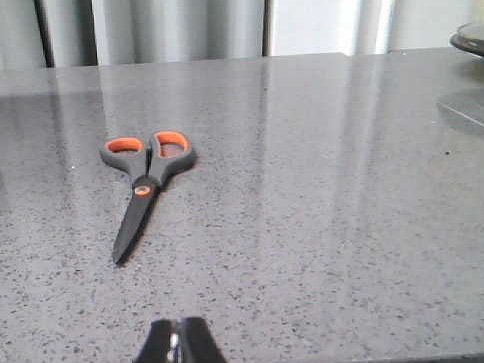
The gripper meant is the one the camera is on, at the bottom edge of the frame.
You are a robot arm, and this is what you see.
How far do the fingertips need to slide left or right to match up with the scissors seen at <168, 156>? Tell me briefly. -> 0.6 cm to the left or so.
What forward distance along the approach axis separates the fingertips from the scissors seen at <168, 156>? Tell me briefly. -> About 30.6 cm, forward only.
